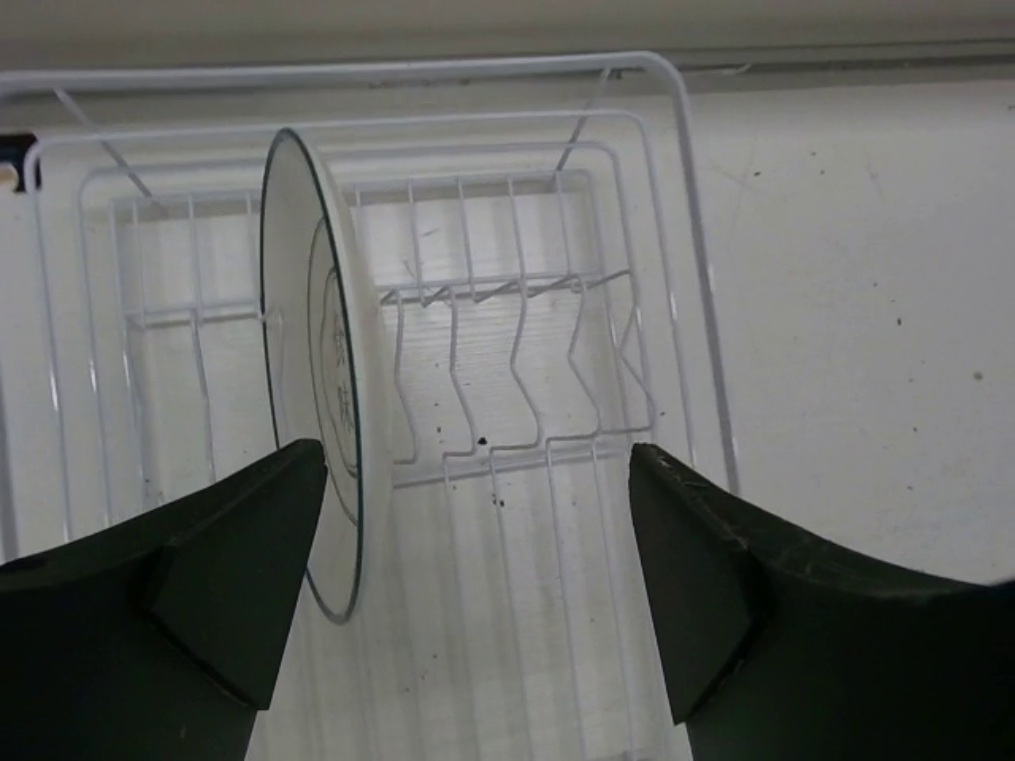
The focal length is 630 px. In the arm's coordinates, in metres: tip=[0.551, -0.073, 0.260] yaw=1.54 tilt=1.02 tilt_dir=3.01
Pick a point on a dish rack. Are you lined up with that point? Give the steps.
Dish rack: at (519, 191)
Where the gripper would land if lowered straight down: (423, 463)
Error right in the picture ≈ 0.057 m
Error up in the picture ≈ 0.174 m
Picture right, in the arm's axes = (cos(yaw), sin(yaw)) = (cos(1.54), sin(1.54)) = (0.031, 1.000)
Picture up, in the arm's axes = (-sin(yaw), cos(yaw)) = (-1.000, 0.031)
Move = error right × picture right + error up × picture up = 0.057 × (0.031, 1.000) + 0.174 × (-1.000, 0.031) = (-0.172, 0.062) m
Goal = tip + move = (0.551, -0.073) + (-0.172, 0.062) = (0.379, -0.011) m
Length of the move = √((-0.172)² + 0.062²) = 0.183 m
Lined up (within 0.02 m)? 0.183 ≥ 0.02, so no
